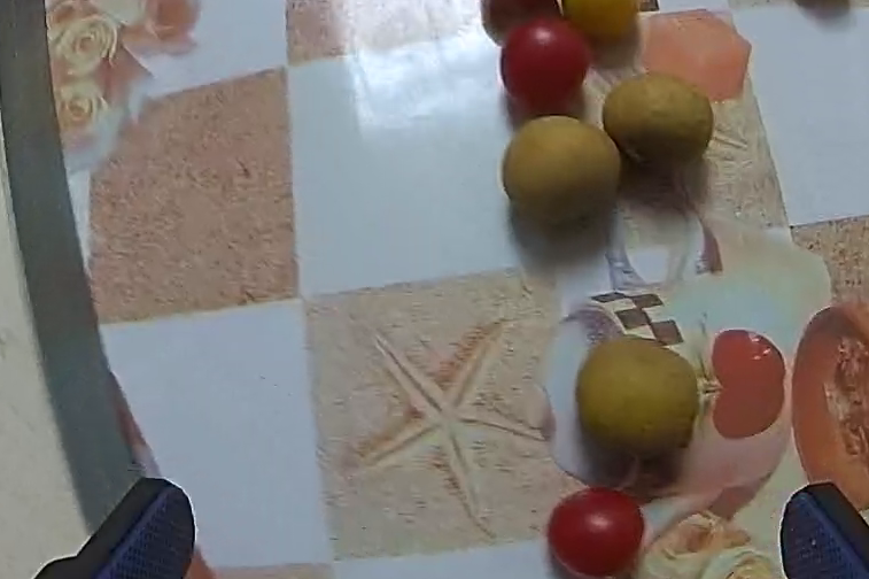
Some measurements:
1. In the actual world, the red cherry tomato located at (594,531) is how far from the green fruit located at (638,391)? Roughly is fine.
Estimated: 3 cm.
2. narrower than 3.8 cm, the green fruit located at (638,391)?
yes
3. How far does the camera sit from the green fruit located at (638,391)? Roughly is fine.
Looks like 15 cm.
